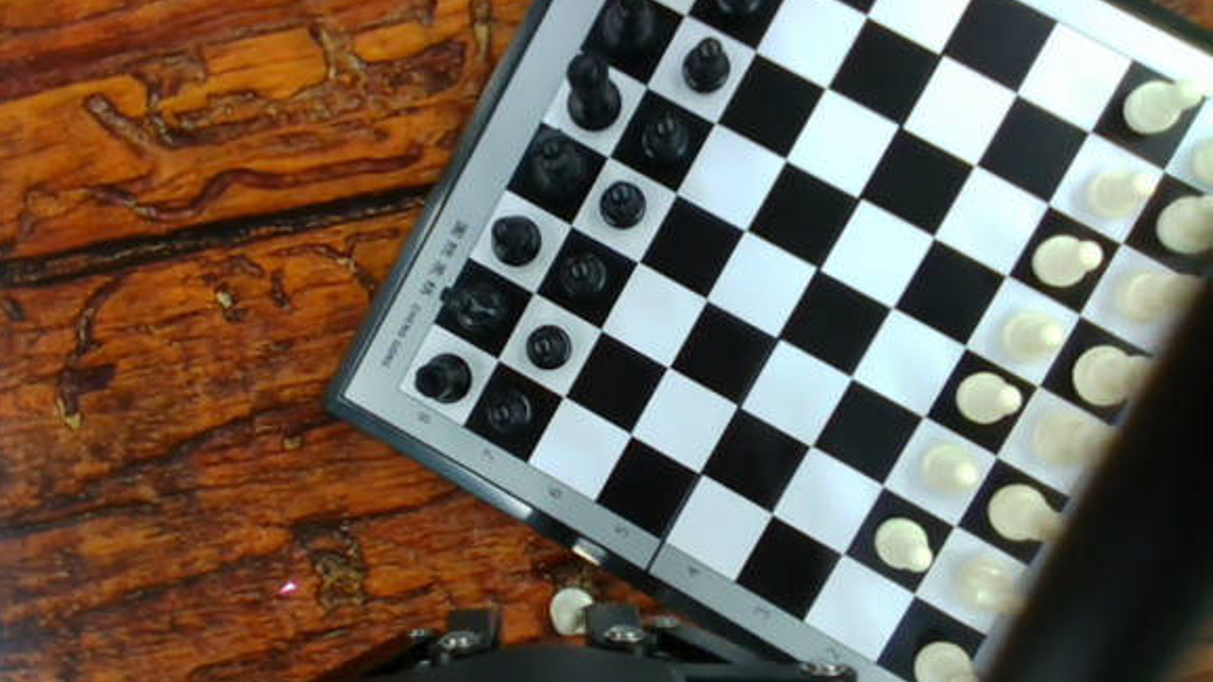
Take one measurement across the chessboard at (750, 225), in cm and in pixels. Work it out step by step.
Real span: about 20.3 cm
Edges: (490, 87), (1122, 422)
Apparent span = sqrt((1122 - 490)^2 + (422 - 87)^2) = 715 px
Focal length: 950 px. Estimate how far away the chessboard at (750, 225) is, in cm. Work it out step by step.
Depth = focal length * real span / apparent span = 950 * 20.3 / 715 = 27.0 cm
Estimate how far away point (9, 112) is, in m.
0.312
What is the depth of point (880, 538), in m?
0.270
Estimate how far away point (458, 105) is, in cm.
29.6
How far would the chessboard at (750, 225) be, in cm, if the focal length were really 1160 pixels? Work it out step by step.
Depth = focal length * real span / apparent span = 1160 * 20.3 / 715 = 32.9 cm
